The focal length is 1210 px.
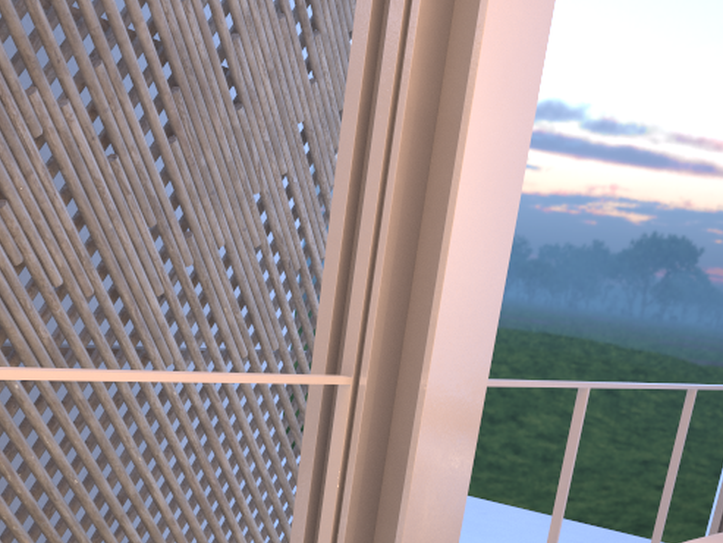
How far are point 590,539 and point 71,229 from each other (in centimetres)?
912

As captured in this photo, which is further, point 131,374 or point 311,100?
point 311,100

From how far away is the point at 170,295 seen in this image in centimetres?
372

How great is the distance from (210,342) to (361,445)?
2.50 m

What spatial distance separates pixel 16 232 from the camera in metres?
3.12

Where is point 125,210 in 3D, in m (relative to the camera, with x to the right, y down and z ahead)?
(-0.62, -0.15, 3.50)

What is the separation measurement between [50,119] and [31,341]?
1.63 feet

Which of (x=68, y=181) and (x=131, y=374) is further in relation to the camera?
(x=68, y=181)

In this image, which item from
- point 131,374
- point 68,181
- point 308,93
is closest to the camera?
point 131,374

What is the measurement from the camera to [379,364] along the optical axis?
148cm

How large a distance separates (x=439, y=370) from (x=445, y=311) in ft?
0.20

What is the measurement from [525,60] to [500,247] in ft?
0.60

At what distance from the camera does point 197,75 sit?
12.4 ft

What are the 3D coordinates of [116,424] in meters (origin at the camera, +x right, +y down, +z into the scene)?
(-0.69, 0.40, 3.52)

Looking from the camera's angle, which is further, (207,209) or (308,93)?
(308,93)

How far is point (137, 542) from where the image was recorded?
12.0 feet

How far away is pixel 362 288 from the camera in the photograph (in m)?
1.47

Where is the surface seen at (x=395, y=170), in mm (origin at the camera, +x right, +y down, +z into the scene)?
(36, -98, 1463)

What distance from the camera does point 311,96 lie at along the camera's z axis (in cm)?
433

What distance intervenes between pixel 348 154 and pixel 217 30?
2.45 metres

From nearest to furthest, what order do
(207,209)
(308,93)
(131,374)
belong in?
(131,374)
(207,209)
(308,93)

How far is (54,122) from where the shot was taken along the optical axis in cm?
325

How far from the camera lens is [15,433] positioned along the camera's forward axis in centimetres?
314
